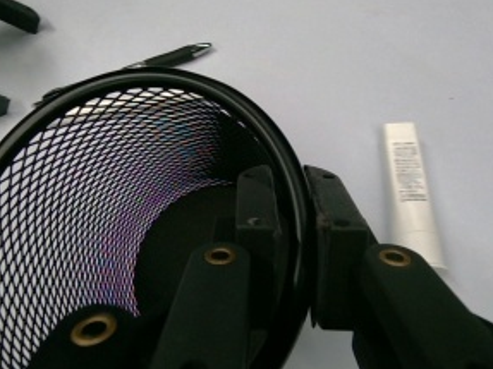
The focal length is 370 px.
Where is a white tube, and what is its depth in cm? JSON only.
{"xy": [414, 234], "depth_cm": 18.7}
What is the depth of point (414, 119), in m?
0.25
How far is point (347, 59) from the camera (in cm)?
27.8
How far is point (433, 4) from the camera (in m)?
0.29
